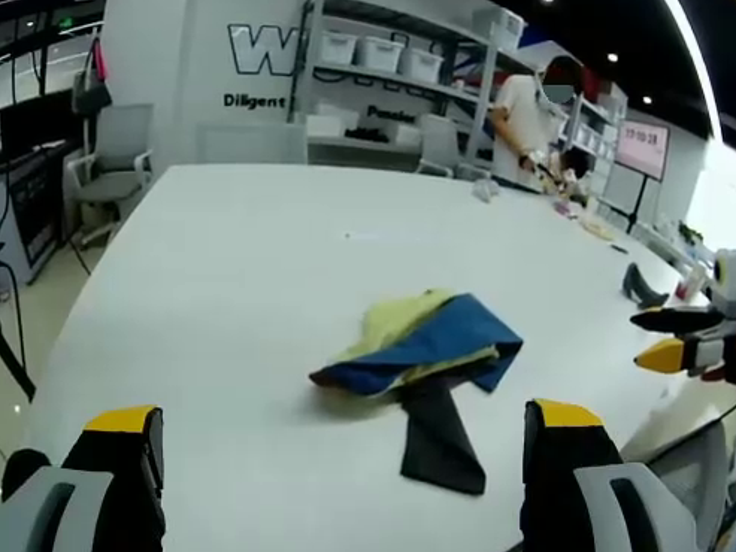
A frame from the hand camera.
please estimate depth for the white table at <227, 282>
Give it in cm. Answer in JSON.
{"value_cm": 44.0}
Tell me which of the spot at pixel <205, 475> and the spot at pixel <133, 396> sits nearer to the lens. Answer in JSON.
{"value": "spot at pixel <205, 475>"}
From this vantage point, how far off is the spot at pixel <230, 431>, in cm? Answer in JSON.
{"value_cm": 25.0}
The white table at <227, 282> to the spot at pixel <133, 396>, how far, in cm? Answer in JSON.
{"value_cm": 23.1}
